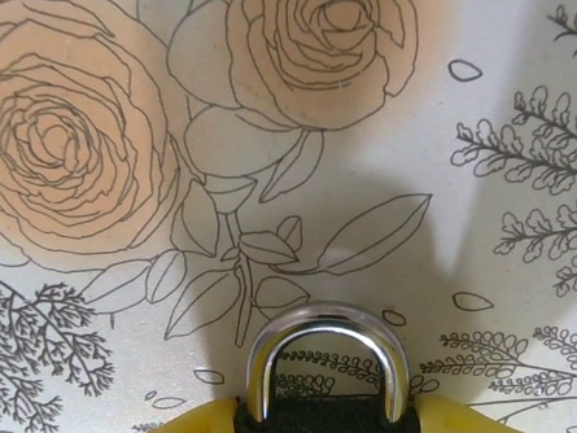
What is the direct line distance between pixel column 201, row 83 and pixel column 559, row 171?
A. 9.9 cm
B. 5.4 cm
B. 5.4 cm
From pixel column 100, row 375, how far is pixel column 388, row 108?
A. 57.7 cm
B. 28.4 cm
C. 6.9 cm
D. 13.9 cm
C. 6.9 cm
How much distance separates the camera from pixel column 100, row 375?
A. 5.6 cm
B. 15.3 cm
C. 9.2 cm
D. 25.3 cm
C. 9.2 cm
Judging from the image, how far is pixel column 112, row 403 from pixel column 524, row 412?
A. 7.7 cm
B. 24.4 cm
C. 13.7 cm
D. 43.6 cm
A. 7.7 cm
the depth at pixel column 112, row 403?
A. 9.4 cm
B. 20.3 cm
A. 9.4 cm
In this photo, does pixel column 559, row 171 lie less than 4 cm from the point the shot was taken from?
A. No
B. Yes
A. No
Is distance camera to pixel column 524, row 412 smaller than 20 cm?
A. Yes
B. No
A. Yes
